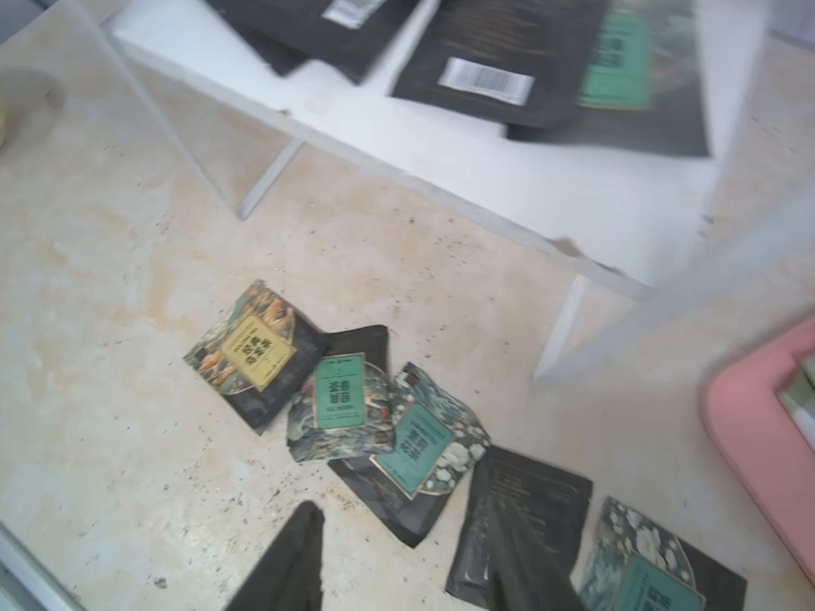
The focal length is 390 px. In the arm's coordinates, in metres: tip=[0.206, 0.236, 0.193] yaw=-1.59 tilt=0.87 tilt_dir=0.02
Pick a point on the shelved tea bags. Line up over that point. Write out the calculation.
Shelved tea bags: pixel (461, 37)
Going straight down, the gripper lands at: (422, 482)
Error right in the picture ≈ 0.022 m
Error up in the picture ≈ 0.178 m
Picture right, in the arm's axes = (cos(yaw), sin(yaw)) = (cos(-1.59), sin(-1.59)) = (-0.019, -1.000)
Picture up, in the arm's axes = (-sin(yaw), cos(yaw)) = (1.000, -0.019)
Move = error right × picture right + error up × picture up = 0.022 × (-0.019, -1.000) + 0.178 × (1.000, -0.019) = (0.178, -0.025) m
New position = tip + move = (0.206, 0.236) + (0.178, -0.025) = (0.384, 0.211) m
Distance to move = √(0.178² + (-0.025)²) = 0.180 m
Already lined up (within 0.02 m)? 0.180 ≥ 0.02, so no
